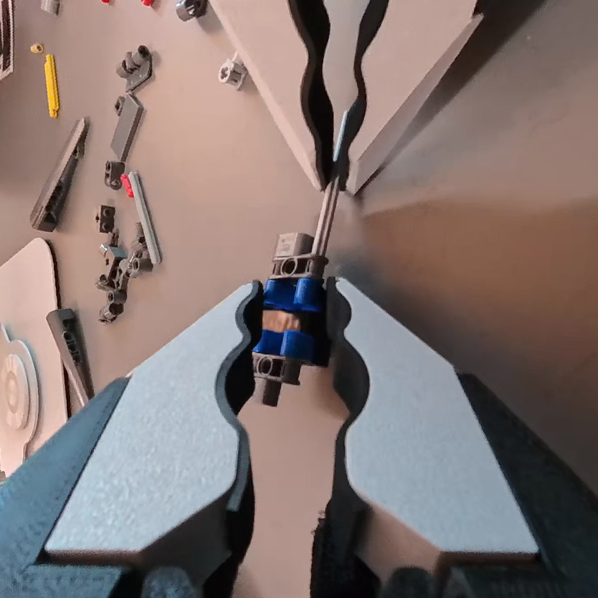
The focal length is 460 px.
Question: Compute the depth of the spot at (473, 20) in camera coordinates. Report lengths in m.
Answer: It's about 0.104 meters away.

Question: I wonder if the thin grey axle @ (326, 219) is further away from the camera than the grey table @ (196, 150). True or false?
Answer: False.

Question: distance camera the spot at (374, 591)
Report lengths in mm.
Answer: Somewhere near 148 millimeters.

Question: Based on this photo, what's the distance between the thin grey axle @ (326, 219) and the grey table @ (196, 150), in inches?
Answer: Straight line: 4.0 inches.

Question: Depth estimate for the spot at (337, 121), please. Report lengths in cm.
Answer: 16.5 centimeters or so.

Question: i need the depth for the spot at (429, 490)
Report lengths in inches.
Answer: I'd estimate 2.7 inches.

